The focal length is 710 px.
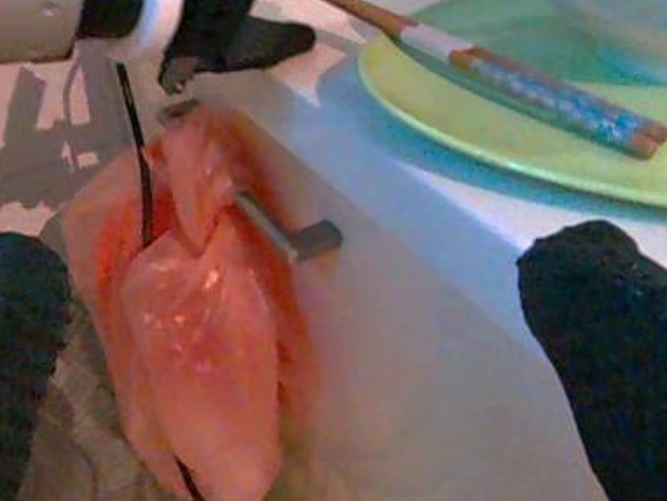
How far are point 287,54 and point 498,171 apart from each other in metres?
0.129

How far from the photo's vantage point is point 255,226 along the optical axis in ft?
1.316

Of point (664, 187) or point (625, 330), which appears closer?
point (625, 330)

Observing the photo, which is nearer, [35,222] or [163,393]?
[163,393]

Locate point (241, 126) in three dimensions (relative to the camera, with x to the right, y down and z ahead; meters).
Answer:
(-0.052, -0.070, 0.390)

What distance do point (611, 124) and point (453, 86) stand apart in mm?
59

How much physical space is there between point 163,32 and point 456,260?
0.430 feet

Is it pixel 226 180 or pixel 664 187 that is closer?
pixel 664 187

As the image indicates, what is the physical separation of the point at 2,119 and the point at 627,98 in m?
0.580

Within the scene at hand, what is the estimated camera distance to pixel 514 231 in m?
0.214

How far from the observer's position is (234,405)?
431mm

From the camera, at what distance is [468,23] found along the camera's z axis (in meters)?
0.320

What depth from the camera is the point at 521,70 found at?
26.5cm

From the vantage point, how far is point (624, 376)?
8.6 centimetres

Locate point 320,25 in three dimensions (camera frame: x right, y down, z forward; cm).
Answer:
(-0.7, -11.6, 35.6)

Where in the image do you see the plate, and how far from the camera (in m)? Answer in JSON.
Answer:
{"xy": [536, 124], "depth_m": 0.248}

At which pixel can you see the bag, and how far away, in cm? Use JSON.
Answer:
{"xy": [196, 315], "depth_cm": 39.9}

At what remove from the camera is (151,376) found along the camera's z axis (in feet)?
1.410

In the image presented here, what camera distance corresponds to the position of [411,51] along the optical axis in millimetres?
291
